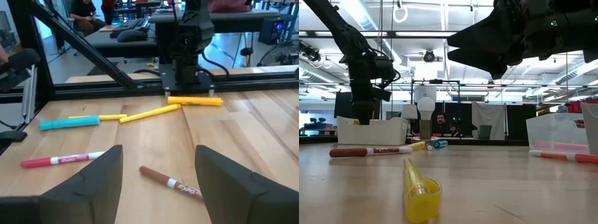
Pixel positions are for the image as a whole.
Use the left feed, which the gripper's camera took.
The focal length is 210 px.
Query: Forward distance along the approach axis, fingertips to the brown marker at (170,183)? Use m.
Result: Looks like 0.135 metres.
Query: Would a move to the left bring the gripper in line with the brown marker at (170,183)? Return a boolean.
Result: false
